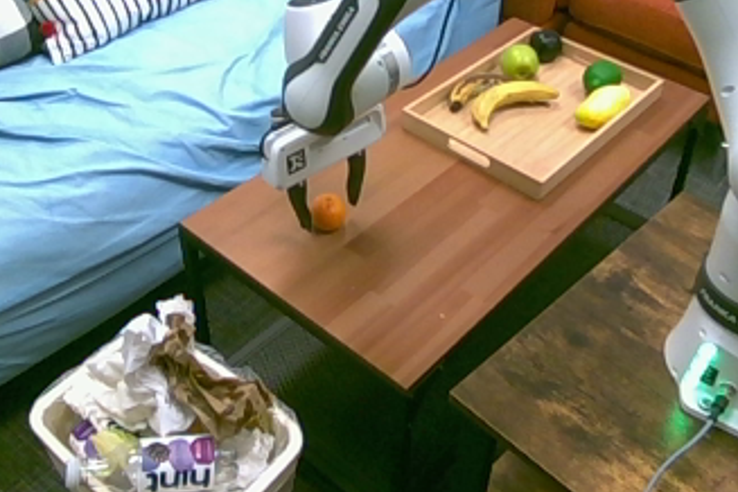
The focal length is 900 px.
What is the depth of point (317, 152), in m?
1.24
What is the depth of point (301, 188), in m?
1.25
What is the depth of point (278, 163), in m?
1.20
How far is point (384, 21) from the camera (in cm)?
97.0
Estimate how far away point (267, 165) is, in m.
1.21
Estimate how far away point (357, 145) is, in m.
1.29
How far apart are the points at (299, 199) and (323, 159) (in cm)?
6.9
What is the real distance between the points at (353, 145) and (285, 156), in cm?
12.0
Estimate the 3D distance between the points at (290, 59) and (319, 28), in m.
0.07
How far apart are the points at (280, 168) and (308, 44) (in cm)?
17.7
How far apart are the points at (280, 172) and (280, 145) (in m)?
0.04
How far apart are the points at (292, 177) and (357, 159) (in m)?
0.12
